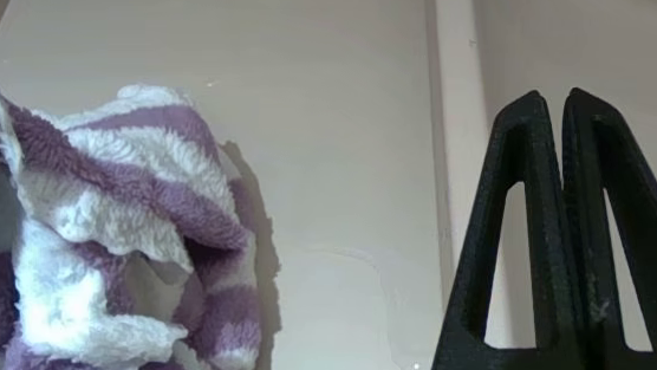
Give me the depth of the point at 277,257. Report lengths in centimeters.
approx. 33.2 cm
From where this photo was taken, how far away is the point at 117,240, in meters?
approx. 0.217 m
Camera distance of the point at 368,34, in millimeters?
approx. 412 mm
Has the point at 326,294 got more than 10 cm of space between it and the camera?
yes
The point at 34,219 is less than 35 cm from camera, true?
yes
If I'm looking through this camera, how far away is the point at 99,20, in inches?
approx. 17.5 in
